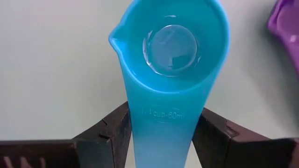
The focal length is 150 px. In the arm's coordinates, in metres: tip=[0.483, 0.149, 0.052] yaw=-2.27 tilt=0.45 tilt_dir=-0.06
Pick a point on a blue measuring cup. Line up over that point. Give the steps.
Blue measuring cup: pixel (170, 55)
Going straight down, the gripper lands at: (164, 110)
Offset right in the image ~ 0.006 m
Offset up in the image ~ 0.038 m
Image right, in the arm's axes = (cos(yaw), sin(yaw)) = (cos(-2.27), sin(-2.27)) = (-0.644, -0.765)
Image up, in the arm's axes = (-sin(yaw), cos(yaw)) = (0.765, -0.644)
Move = offset right * image right + offset up * image up = 0.006 * (-0.644, -0.765) + 0.038 * (0.765, -0.644) = (0.025, -0.029) m
Target = tip + move = (0.483, 0.149) + (0.025, -0.029) = (0.508, 0.120) m
Distance to move = sqrt(0.025**2 + (-0.029)**2) = 0.038 m
Lined up before moving (within 0.02 m)? 0.038 >= 0.02, so no
